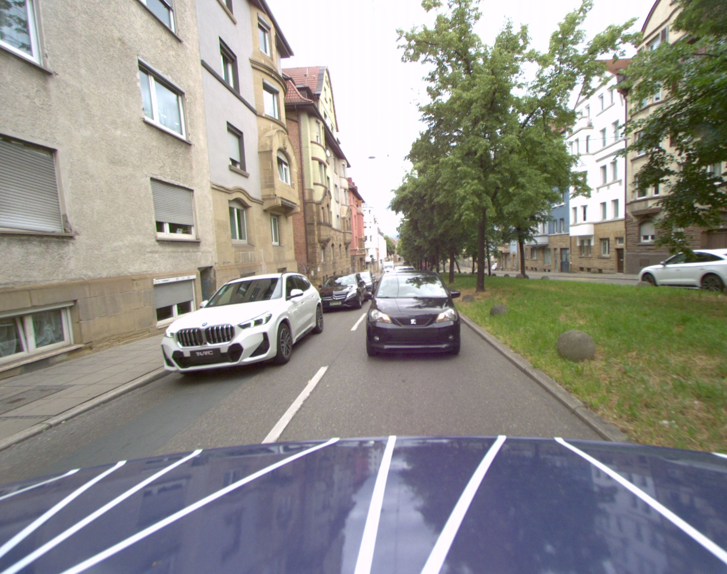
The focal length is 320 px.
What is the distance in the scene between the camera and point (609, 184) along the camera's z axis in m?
25.6

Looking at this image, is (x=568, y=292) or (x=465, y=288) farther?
(x=465, y=288)

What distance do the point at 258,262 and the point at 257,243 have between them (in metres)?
0.89

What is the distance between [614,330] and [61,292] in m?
10.4

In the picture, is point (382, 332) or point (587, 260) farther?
point (587, 260)

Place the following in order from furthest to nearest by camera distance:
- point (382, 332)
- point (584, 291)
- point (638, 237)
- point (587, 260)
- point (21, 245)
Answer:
point (587, 260) → point (638, 237) → point (584, 291) → point (21, 245) → point (382, 332)

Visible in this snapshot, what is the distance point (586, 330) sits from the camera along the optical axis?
18.8ft

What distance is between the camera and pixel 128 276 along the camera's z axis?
8.60 m

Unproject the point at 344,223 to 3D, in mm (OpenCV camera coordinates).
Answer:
(-1939, -7471, 38331)

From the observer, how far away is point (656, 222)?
7.39 m

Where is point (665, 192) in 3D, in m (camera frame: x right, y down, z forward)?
(7.80, -2.41, 7.54)

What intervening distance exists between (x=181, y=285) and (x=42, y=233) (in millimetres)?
3809

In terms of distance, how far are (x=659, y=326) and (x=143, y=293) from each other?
11.4 metres

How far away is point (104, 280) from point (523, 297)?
11727 mm

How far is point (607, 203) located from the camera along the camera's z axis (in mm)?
26139

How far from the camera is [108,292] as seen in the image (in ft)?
26.0

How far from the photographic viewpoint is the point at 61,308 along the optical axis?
6.95 meters

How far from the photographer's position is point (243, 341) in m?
5.10

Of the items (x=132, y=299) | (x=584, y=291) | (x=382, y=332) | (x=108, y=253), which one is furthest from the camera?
(x=584, y=291)

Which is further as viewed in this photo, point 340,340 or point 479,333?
point 340,340

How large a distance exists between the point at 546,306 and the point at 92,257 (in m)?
10.9

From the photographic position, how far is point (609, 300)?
854 centimetres

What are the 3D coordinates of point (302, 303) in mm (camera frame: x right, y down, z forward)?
(-1291, 350, 7272)
